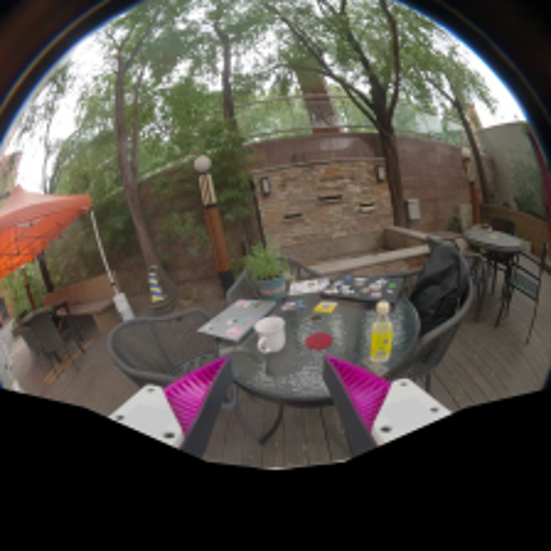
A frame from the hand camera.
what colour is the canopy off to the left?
the canopy is orange.

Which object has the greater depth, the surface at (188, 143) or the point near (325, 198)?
The point near (325, 198).

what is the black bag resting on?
it's on a chair beside the table.

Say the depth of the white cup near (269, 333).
0.61 m.

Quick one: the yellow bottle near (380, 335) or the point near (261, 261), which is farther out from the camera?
The point near (261, 261).

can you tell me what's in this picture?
it's a fisheye view of an outdoor patio with a round glass table holding several items, wicker-style chairs around it, trees and a stone wall behind, and two gripper fingers at the bottom.

